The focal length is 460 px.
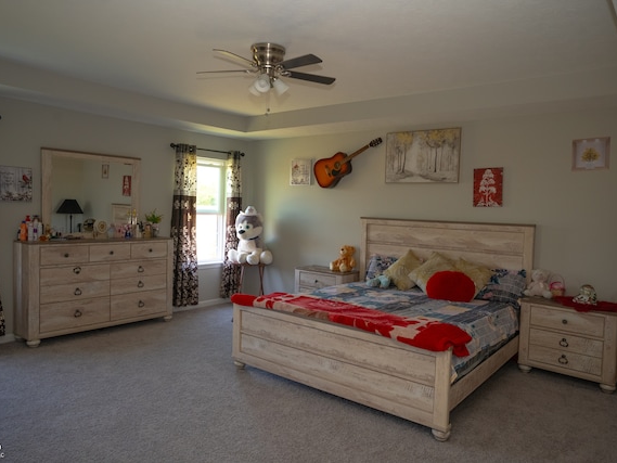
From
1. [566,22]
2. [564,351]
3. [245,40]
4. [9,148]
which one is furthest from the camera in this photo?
[9,148]

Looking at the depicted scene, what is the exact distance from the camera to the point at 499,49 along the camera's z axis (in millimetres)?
2979

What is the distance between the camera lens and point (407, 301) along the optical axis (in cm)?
384

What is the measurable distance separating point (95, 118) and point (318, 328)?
3.35 m

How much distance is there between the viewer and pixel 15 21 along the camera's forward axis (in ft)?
9.33

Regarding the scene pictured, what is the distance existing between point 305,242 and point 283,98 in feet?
6.30

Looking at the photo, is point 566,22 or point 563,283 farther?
point 563,283

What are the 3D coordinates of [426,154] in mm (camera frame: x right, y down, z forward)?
(1220, -794, 4695)

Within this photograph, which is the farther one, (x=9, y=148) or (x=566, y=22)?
(x=9, y=148)

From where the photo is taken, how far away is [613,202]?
370cm

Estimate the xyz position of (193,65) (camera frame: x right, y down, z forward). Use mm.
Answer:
(-897, -1296, 3591)

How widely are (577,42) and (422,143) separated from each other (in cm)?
198

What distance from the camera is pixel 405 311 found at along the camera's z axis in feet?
11.4

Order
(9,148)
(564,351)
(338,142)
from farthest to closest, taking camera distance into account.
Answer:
(338,142), (9,148), (564,351)

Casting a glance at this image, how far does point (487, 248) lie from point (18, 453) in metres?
3.84

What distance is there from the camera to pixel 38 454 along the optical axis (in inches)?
96.5

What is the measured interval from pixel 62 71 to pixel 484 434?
13.9ft

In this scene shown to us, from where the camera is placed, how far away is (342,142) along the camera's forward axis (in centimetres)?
535

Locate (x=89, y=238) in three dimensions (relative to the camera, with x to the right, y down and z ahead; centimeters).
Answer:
(-226, 7, 477)

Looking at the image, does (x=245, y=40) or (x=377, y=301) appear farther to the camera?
(x=377, y=301)

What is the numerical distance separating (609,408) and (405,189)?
2.66 m

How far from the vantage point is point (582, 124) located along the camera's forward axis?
383 cm

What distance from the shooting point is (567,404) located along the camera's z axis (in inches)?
125
